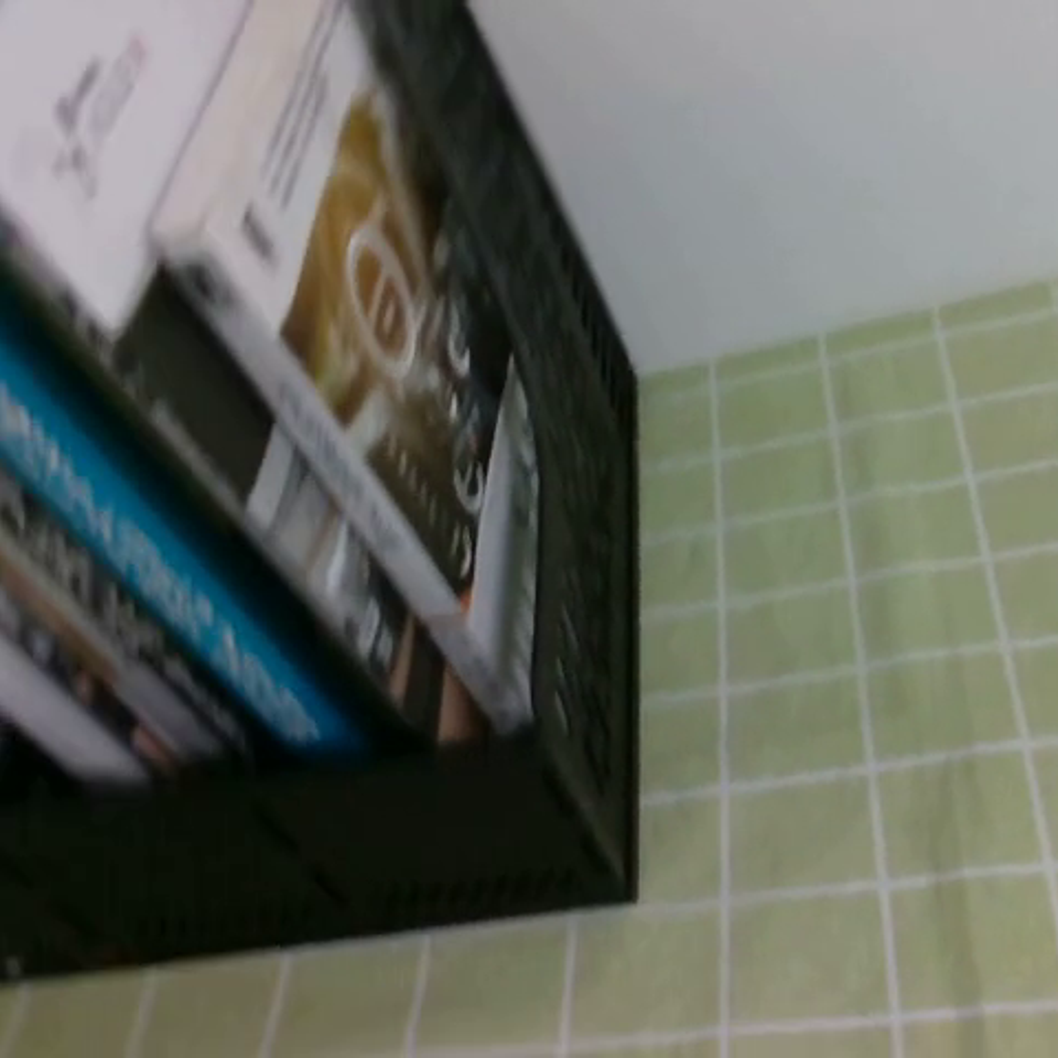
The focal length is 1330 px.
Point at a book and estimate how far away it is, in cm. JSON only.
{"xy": [65, 446], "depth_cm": 28.0}
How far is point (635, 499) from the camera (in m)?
0.525
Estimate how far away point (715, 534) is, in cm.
50.4
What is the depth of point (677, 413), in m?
0.554
